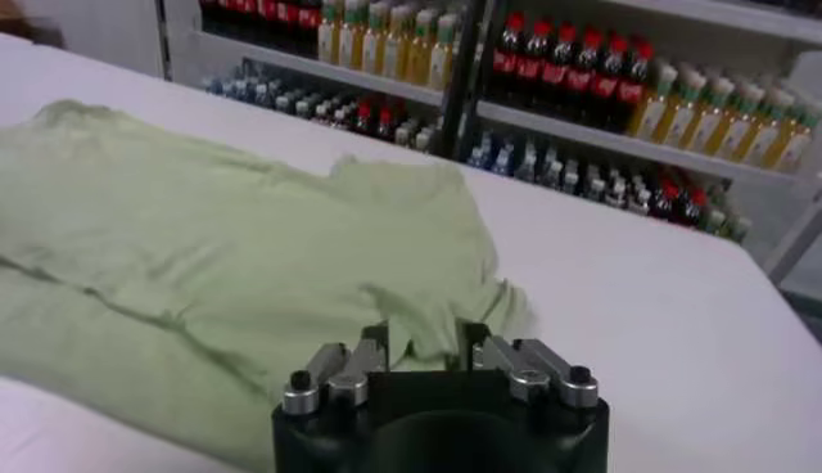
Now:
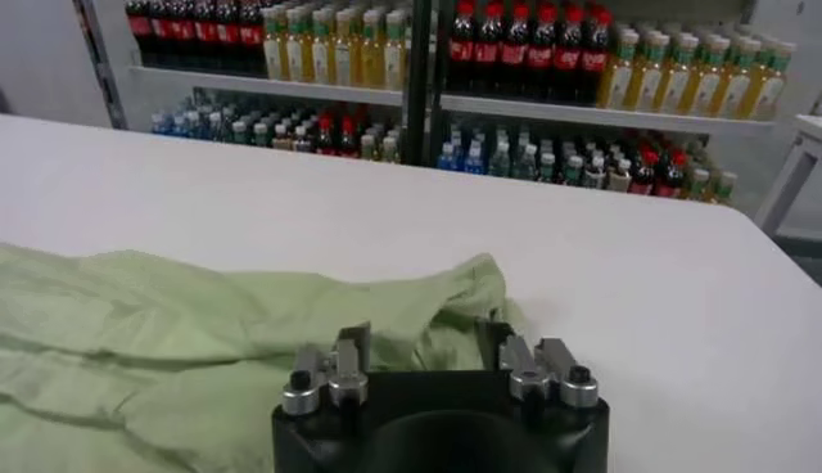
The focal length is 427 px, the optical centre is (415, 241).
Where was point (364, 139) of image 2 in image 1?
[398, 132]
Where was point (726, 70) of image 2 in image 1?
[756, 119]
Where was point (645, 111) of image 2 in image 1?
[672, 147]
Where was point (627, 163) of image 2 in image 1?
[647, 194]
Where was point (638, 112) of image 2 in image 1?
[666, 147]
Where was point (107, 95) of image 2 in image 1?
[165, 53]
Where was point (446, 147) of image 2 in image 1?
[475, 151]
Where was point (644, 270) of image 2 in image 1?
[643, 283]
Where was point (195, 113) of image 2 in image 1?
[243, 83]
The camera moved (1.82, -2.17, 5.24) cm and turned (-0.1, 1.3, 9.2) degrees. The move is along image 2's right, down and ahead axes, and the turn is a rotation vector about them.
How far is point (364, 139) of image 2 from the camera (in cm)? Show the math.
In image 1: (398, 132)
Lens distortion: small
Corrected for the turn = (398, 132) rotated by (0.1, -1.3, -9.2) degrees = (371, 136)
Disparity in x = 371 − 364 = 7 px, too small to triangulate
Depth by eye ≈ 131.8 cm
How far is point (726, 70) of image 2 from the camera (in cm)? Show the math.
In image 1: (756, 119)
Lens distortion: small
Corrected for the turn = (756, 119) rotated by (0.1, -1.3, -9.2) degrees = (717, 69)
Disparity in x = 717 − 726 = -9 px, too small to triangulate
Depth by eye ≈ 108.1 cm
